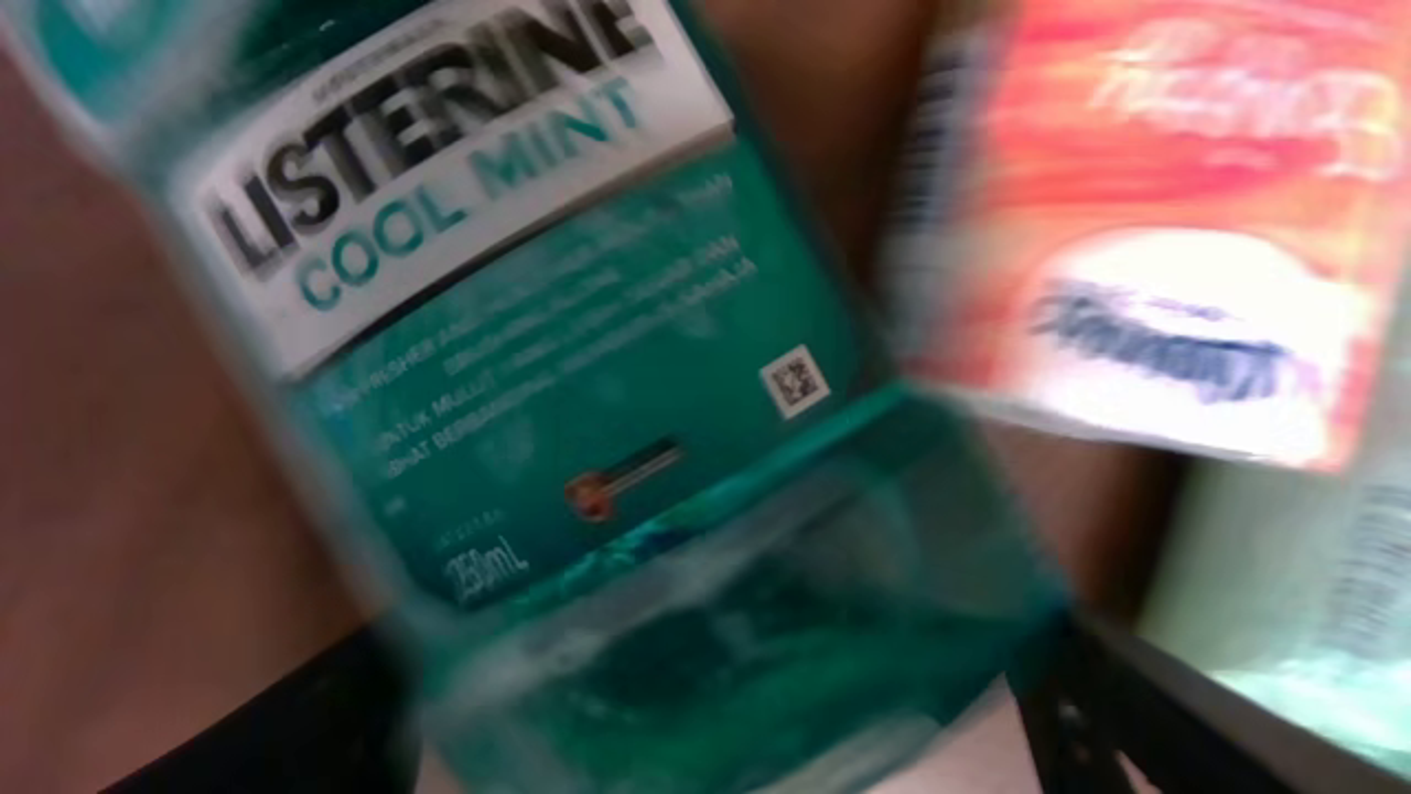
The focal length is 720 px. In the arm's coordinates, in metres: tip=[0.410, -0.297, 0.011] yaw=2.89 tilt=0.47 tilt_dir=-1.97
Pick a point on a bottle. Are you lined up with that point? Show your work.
Bottle: pixel (684, 539)
Spot straight below the gripper: (697, 656)
Error right in the image: about -0.004 m
Error up in the image: about 0.019 m
Image right, in the arm's axes = (cos(yaw), sin(yaw)) = (cos(2.89), sin(2.89)) = (-0.969, 0.249)
Image up, in the arm's axes = (-sin(yaw), cos(yaw)) = (-0.249, -0.969)
Move = error right * image right + error up * image up = -0.004 * (-0.969, 0.249) + 0.019 * (-0.249, -0.969) = (-0.001, -0.019) m
Goal = tip + move = (0.410, -0.297) + (-0.001, -0.019) = (0.409, -0.316) m
Distance to move = sqrt((-0.001)^2 + (-0.019)^2) = 0.019 m
Lined up (within 0.02 m)? 0.019 < 0.02, so yes
